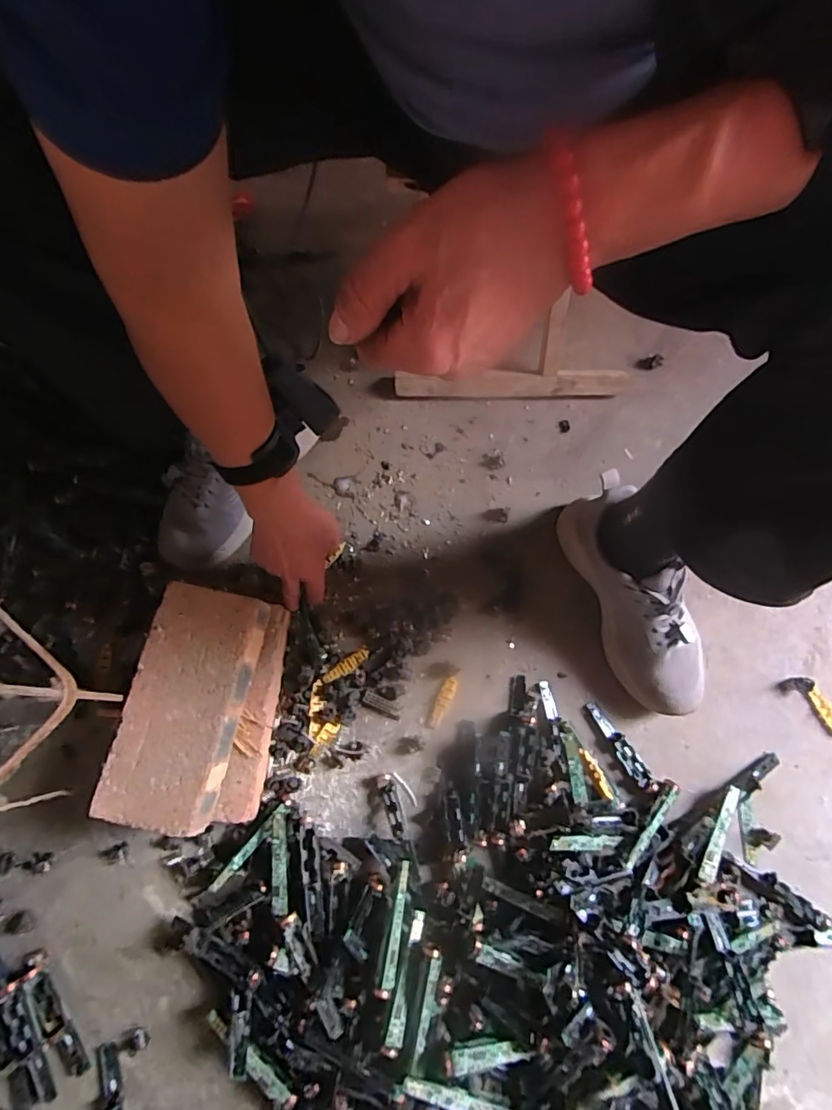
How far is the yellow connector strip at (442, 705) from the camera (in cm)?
60.3
